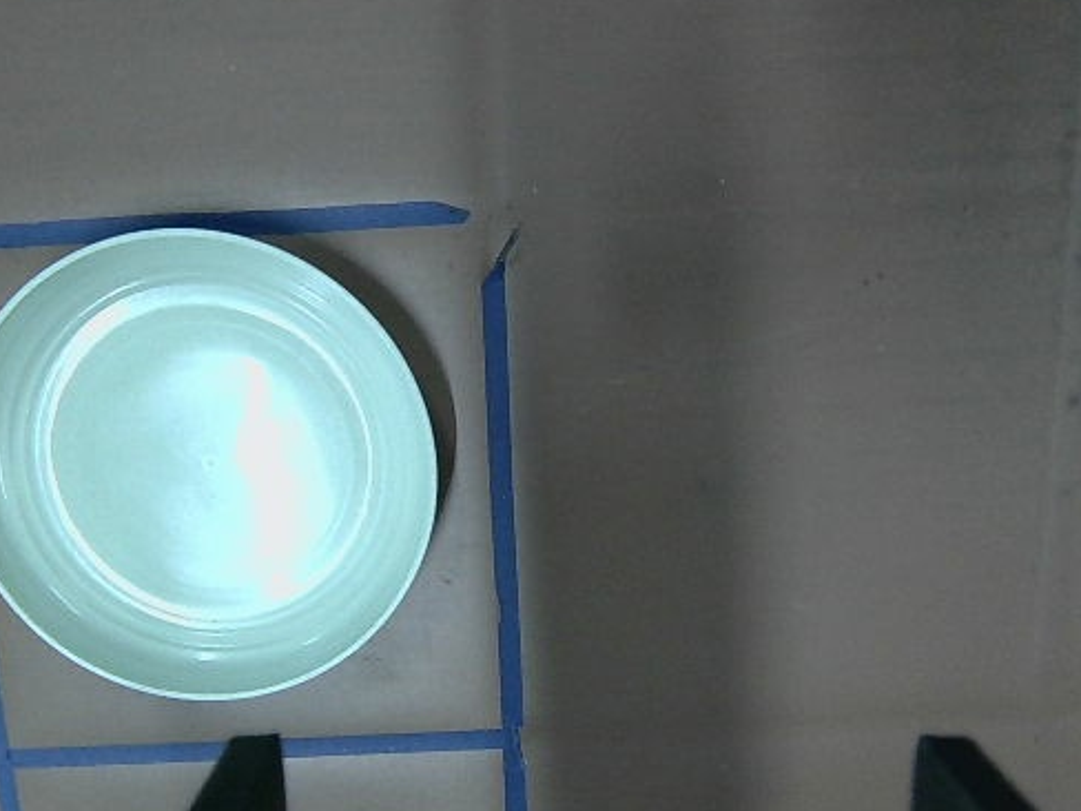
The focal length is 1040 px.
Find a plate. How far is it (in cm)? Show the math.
Location: (198, 450)
Endpoints: (194, 231), (194, 699)
Apparent span = 699 - 231 = 468 px
Real span ≈ 19.9 cm
Distance = focal length · real span / apparent span = 1040 · 19.9 / 468 = 44.2 cm
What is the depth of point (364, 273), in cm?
42.7
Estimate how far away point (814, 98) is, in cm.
41.0
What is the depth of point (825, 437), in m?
0.444
